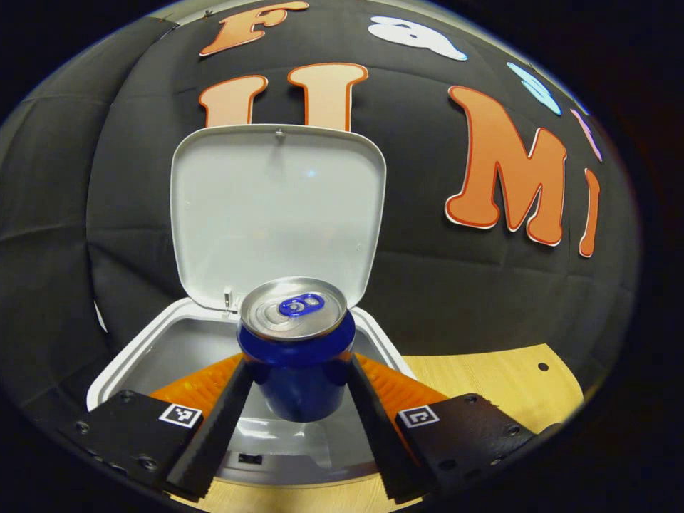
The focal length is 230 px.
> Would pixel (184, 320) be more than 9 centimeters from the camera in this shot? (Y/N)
Y
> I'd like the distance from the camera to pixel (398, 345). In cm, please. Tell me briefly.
Estimated at 50.7 centimeters.
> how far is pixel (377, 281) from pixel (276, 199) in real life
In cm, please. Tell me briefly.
Close to 28.4 centimeters.
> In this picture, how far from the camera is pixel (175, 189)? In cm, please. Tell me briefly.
16.9 centimeters from the camera.
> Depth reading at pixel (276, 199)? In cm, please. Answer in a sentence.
I'd say 19.9 centimeters.
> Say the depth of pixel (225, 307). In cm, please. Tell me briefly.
Depth: 23.1 centimeters.
